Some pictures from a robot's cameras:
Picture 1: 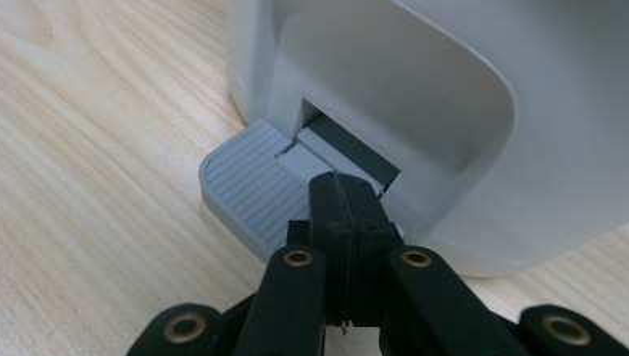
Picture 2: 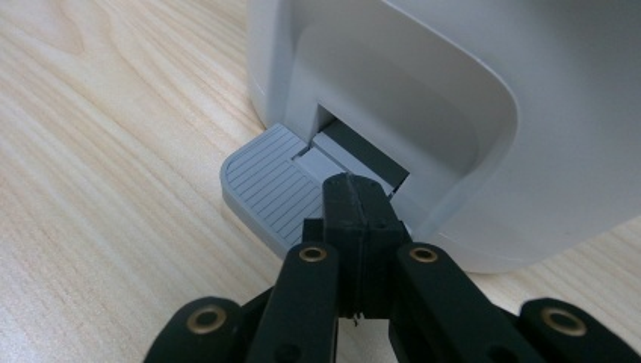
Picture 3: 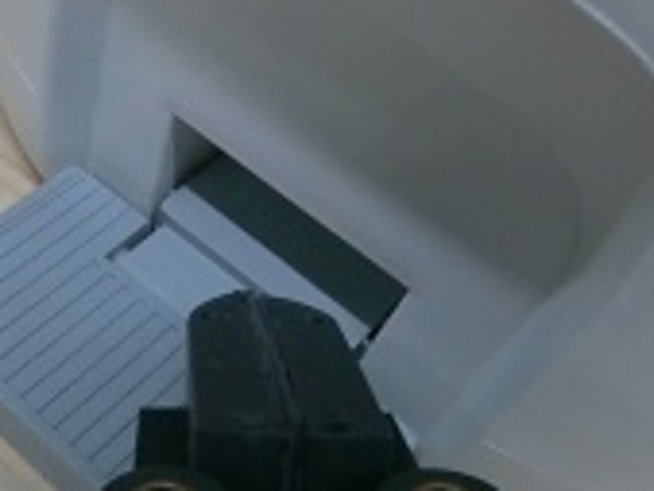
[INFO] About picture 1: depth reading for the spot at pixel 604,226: 85 mm
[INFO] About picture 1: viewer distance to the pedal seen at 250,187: 117 mm
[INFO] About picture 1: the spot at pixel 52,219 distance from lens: 105 mm
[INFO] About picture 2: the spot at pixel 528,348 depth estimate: 45 mm
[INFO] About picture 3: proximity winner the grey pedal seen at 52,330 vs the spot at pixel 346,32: the spot at pixel 346,32
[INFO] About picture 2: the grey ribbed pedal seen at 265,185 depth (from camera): 117 mm
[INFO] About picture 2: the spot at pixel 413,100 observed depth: 86 mm
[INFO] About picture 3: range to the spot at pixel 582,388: 96 mm
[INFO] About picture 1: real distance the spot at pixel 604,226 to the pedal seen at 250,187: 96 mm
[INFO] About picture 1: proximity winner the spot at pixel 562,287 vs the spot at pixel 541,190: the spot at pixel 541,190
